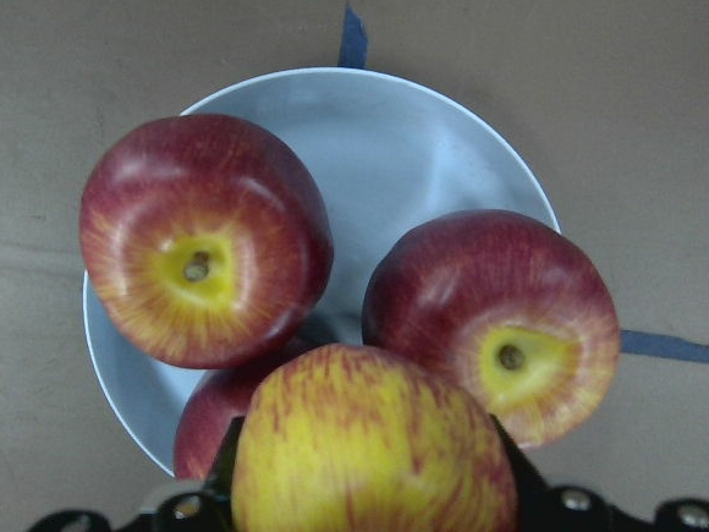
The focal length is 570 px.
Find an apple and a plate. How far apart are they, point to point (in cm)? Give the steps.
Apple: at (374, 448), depth ≈ 11.0 cm
Plate: at (417, 142), depth ≈ 20.9 cm
Difference in the image plane ≈ 8.0 cm
Depth difference = 20.9 - 11.0 = 9.9 cm
Distance = √(difference in the image plane² + depth difference²) = √(8.0² + 9.9²) = 12.7 cm
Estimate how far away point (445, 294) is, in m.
0.165
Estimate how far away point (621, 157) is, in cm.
21.9
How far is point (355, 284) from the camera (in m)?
0.225
